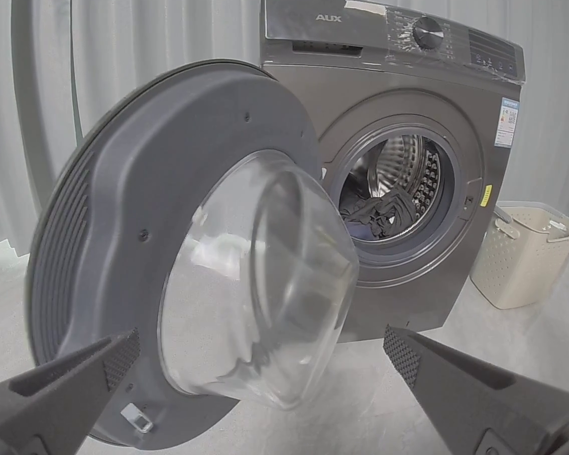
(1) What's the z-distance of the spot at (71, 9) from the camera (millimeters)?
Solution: 557 mm.
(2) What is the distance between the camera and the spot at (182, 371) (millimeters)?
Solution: 192 mm.
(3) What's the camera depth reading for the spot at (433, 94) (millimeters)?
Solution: 427 mm.
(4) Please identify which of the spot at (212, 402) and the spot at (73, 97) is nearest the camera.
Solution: The spot at (212, 402).
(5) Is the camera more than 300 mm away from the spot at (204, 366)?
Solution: No.
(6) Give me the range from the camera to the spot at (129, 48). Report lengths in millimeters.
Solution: 704 mm.
